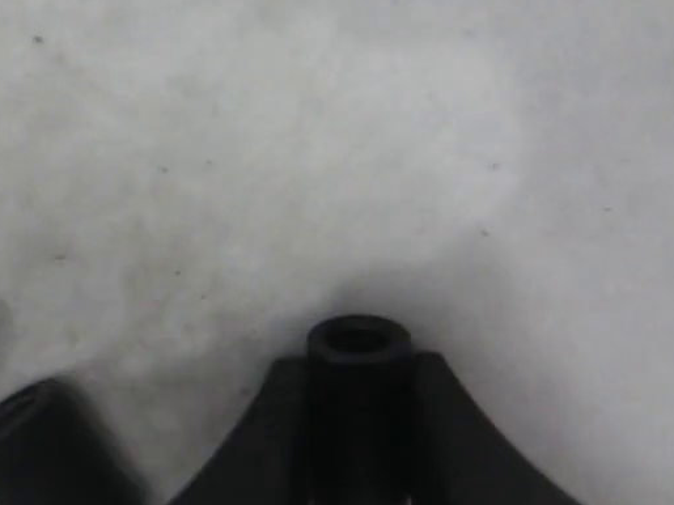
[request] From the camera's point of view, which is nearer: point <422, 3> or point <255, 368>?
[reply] Point <422, 3>, it seems.
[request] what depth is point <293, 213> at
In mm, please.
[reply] Depth: 113 millimetres.
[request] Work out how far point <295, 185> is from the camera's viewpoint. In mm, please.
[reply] Estimated at 111 millimetres.
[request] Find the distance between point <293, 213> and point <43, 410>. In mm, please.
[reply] I get 53 millimetres.
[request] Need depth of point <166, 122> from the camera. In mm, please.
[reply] Around 105 millimetres.
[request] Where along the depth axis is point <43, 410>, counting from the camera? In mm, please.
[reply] Its depth is about 112 millimetres.
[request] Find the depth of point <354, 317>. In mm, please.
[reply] The camera is 116 millimetres from point <354, 317>.
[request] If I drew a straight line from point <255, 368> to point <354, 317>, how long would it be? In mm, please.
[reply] Estimated: 23 millimetres.
